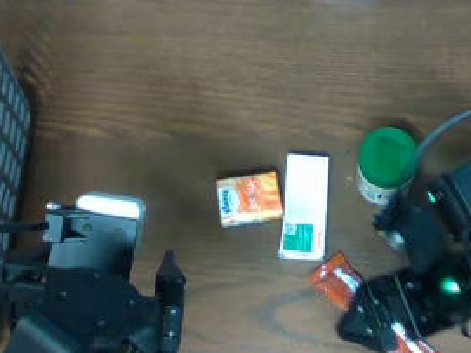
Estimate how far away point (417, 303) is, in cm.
71.3
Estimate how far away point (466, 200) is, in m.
0.637
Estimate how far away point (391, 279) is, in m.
0.710
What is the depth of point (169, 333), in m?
0.586
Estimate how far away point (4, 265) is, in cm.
55.8
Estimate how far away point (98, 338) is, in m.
0.423
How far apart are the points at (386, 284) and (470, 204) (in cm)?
12.8
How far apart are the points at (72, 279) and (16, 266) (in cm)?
13.1
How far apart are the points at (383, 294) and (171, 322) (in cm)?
21.6
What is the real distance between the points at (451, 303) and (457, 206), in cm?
9.5
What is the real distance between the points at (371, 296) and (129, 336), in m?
0.310
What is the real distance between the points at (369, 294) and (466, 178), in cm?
14.5
